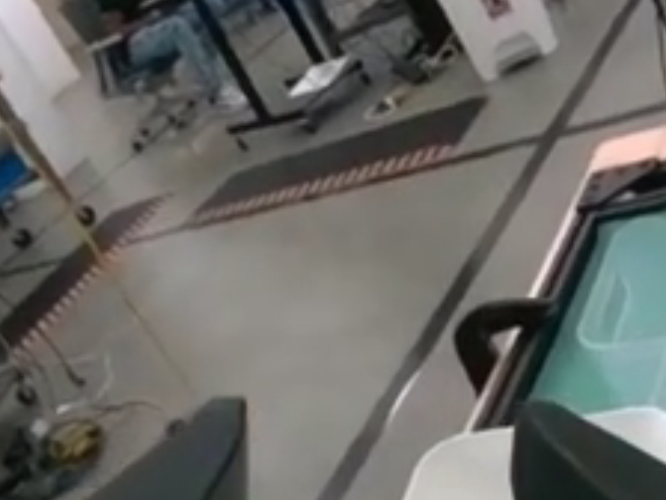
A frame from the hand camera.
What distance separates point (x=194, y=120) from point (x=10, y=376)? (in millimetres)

about 2481 mm

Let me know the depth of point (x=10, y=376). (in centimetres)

about 344.0 cm

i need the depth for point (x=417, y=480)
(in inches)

about 19.7 in

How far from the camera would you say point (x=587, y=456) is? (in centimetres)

about 9.0 cm

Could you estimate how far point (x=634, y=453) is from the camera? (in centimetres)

about 9.0 cm

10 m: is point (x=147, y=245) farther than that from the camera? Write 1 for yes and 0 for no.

0

